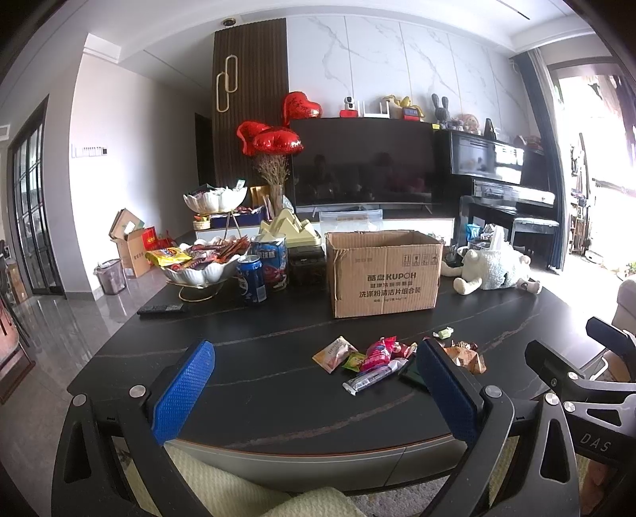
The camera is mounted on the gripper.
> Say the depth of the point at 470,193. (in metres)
1.43 m
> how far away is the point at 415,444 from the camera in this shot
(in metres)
0.23 m
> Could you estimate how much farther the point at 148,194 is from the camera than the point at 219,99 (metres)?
0.80 m
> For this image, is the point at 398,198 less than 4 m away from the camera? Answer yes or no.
yes
